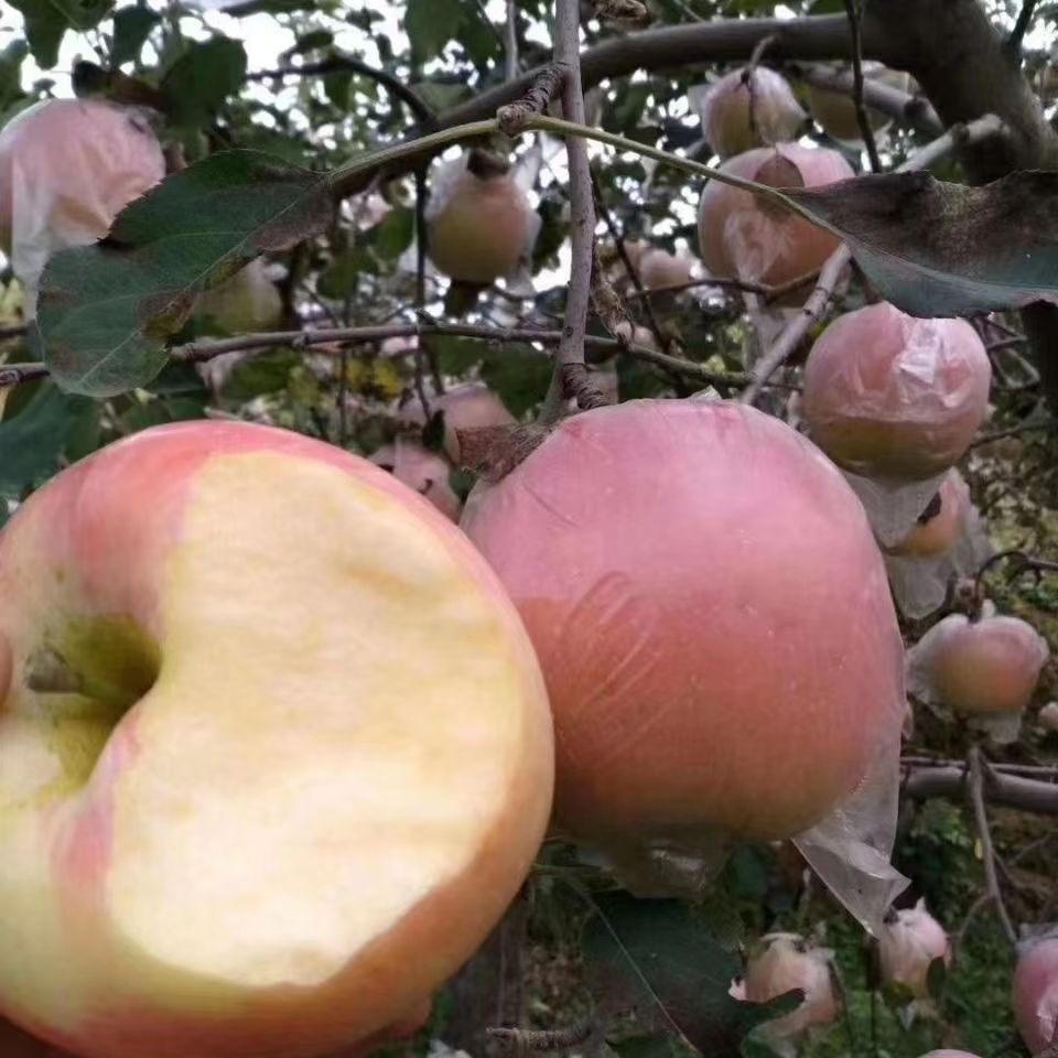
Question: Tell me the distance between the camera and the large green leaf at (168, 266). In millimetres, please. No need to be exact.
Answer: From the lens, the large green leaf at (168, 266) is about 410 mm away.

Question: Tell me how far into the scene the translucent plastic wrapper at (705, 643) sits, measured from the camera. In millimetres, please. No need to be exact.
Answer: In this image, the depth of the translucent plastic wrapper at (705, 643) is roughly 370 mm.

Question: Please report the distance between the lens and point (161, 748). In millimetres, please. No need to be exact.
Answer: Looking through the camera, point (161, 748) is about 316 mm away.

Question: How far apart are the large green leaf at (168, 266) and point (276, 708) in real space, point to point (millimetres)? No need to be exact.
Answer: From the large green leaf at (168, 266) to point (276, 708) it is 131 mm.

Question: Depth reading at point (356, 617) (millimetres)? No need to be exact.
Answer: The distance between the lens and point (356, 617) is 328 mm.

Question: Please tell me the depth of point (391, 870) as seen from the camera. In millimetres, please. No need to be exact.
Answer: Relative to the camera, point (391, 870) sits at a depth of 310 mm.

